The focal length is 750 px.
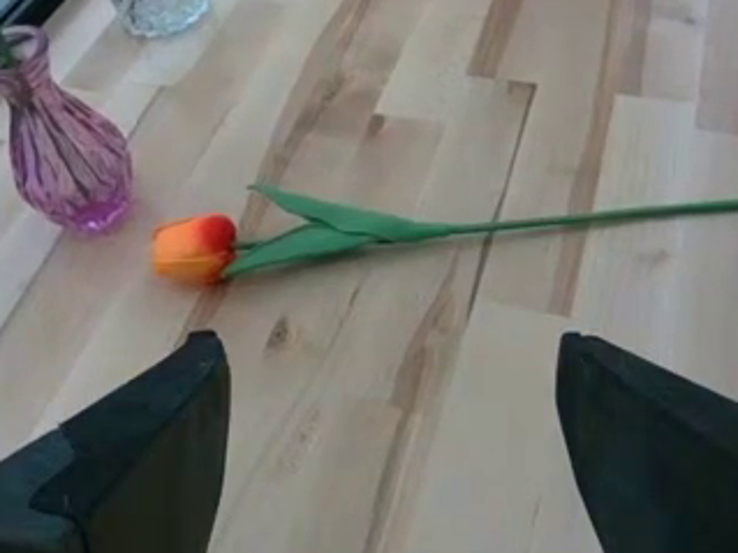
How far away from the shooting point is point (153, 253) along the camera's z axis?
1.212 feet

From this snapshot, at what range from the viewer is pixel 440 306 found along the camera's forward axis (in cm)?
35.8

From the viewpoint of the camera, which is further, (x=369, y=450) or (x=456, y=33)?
(x=456, y=33)

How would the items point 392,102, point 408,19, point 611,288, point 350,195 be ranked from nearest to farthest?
1. point 611,288
2. point 350,195
3. point 392,102
4. point 408,19

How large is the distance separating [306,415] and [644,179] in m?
0.211

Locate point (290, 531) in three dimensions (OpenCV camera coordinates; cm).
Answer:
(-3.2, 10.2, 30.5)

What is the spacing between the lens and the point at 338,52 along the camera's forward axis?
0.476 meters

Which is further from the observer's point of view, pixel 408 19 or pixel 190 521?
pixel 408 19

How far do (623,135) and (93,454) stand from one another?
38.9 cm

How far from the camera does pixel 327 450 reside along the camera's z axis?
32.3 centimetres

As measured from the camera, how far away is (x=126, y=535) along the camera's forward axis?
0.218ft

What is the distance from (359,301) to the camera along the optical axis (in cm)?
36.5

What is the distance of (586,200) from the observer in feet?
1.269

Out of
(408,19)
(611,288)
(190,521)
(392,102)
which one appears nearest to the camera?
(190,521)

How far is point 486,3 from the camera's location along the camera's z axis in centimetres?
48.9

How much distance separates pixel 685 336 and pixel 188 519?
299mm

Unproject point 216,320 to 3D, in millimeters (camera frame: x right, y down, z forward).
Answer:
(-75, 21, 366)

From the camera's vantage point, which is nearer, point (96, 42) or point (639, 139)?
point (639, 139)

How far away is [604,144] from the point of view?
0.408m

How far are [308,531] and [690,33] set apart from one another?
0.361 m

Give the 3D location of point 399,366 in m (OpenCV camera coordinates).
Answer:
(0.013, 0.040, 0.343)

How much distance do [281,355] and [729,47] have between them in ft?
1.042

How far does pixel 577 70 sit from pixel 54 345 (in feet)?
1.080
